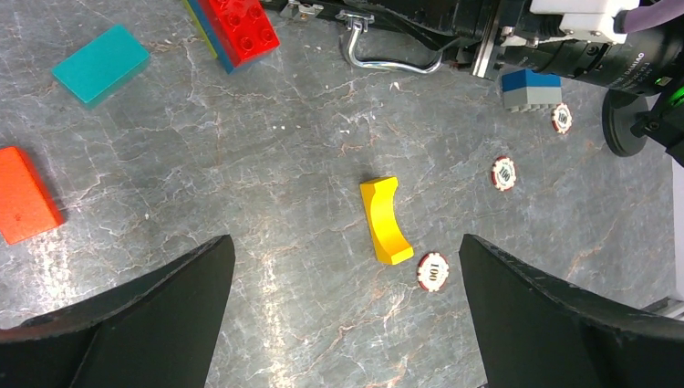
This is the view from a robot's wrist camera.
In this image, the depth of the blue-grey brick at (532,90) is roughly 430 mm.
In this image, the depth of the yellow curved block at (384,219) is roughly 364 mm.
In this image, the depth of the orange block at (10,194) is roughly 224 mm.
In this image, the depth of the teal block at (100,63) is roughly 244 mm.
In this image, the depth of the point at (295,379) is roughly 333 mm.
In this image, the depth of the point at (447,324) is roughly 415 mm.
